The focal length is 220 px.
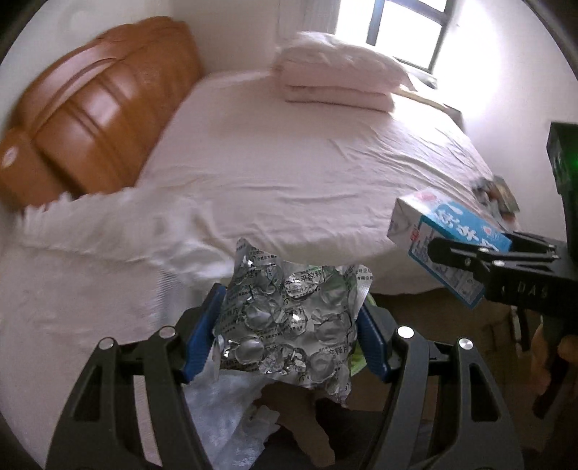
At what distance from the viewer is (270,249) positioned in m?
0.58

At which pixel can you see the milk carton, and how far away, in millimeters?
(431, 214), 144 millimeters

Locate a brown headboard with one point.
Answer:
[94,119]

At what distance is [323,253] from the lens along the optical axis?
1.935 ft

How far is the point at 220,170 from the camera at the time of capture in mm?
721

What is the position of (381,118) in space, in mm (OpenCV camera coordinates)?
(526, -636, 1004)

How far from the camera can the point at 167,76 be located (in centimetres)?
78.1

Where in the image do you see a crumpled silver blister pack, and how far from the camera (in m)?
[289,318], 0.091 m

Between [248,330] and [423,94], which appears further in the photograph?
[423,94]

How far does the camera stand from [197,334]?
76 mm

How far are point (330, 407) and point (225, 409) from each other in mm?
555

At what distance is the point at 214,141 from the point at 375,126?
2.507 feet

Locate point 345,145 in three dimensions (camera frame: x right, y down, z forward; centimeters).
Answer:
(25.2, -37.3, 84.1)

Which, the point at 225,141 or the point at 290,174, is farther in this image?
the point at 225,141

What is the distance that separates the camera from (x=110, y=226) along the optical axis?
8.58 inches

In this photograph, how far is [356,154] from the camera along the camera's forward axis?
814 mm

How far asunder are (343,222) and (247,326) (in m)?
0.58

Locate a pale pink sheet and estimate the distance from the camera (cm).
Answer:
[307,163], 76.4 cm

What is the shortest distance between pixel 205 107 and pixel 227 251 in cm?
82.9

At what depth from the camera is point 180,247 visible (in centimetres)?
24.1

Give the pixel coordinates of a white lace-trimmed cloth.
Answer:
(108,253)

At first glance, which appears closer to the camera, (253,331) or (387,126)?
(253,331)
